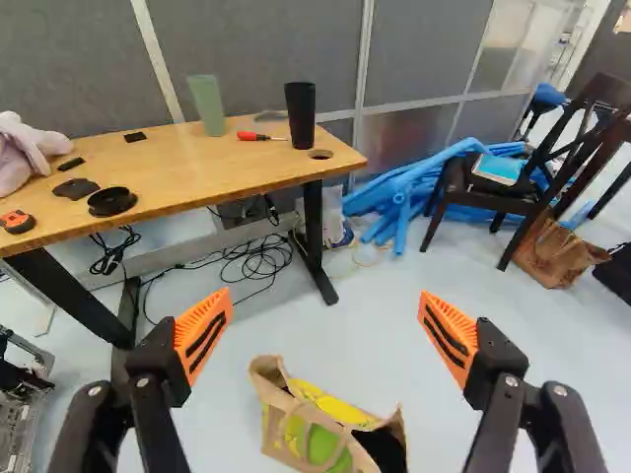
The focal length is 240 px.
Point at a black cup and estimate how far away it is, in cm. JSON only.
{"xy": [299, 93], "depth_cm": 63.7}
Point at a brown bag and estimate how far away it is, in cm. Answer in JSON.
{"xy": [553, 255], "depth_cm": 115.6}
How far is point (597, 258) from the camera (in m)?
1.020
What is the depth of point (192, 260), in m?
1.344
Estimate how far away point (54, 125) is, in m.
0.823
